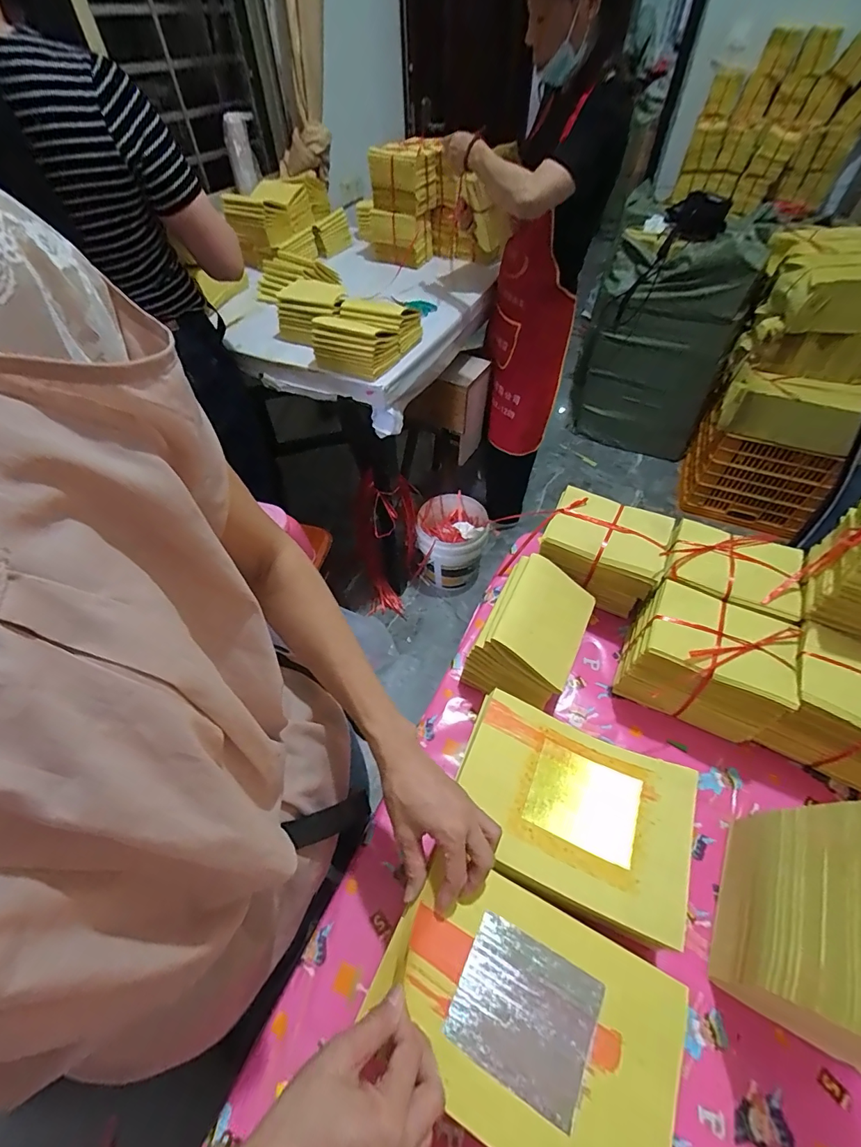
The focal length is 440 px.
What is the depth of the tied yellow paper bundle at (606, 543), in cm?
68.2
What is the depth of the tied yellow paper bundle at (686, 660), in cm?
58.7
